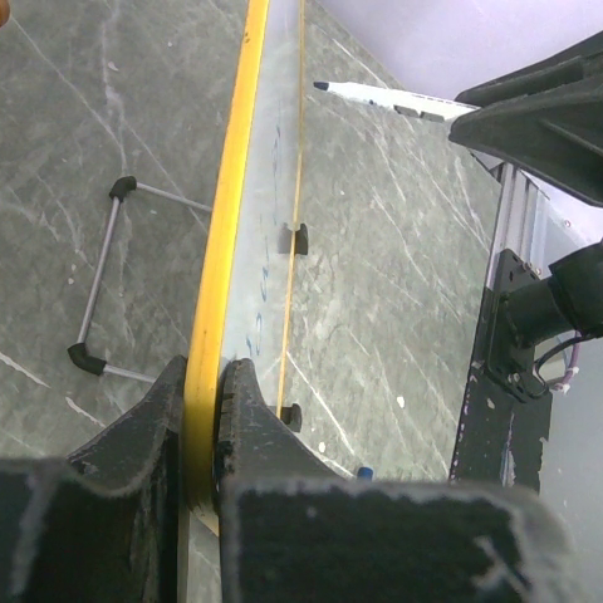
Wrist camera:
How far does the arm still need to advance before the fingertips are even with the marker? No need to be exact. Approximately 0.14 metres
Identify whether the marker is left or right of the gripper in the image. Right
